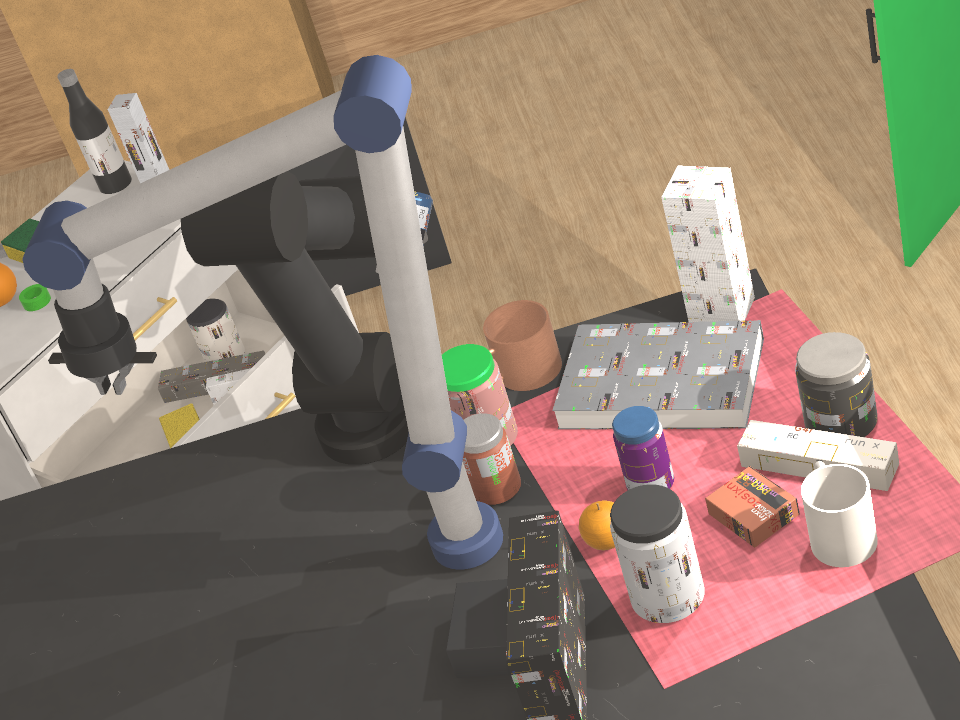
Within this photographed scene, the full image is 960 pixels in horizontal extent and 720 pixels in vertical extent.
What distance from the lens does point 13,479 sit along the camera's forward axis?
2.988m

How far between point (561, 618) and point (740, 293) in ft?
2.146

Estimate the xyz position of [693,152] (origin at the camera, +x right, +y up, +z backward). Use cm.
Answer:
(48.9, 47.5, -417.0)

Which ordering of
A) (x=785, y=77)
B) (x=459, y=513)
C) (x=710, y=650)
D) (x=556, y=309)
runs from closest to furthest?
(x=710, y=650) < (x=459, y=513) < (x=556, y=309) < (x=785, y=77)

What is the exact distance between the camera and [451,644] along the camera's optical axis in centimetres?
207.5

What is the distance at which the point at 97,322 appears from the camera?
2061 mm

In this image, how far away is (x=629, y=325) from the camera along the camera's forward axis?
245.1 cm

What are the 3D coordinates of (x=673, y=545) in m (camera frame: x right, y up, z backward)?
(0.214, -0.205, -2.009)

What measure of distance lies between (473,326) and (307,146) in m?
2.039

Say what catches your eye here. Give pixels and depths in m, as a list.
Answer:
- box (708, 244): 2.358 m

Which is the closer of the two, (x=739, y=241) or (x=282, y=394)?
(x=739, y=241)

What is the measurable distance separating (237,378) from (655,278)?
3.703 feet

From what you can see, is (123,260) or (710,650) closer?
(710,650)

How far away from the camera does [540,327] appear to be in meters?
2.486

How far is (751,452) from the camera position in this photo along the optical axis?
222.1 cm

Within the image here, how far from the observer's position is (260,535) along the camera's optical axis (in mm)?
2367

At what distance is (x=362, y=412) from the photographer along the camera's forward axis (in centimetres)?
239.8

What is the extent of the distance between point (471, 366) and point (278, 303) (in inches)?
10.46
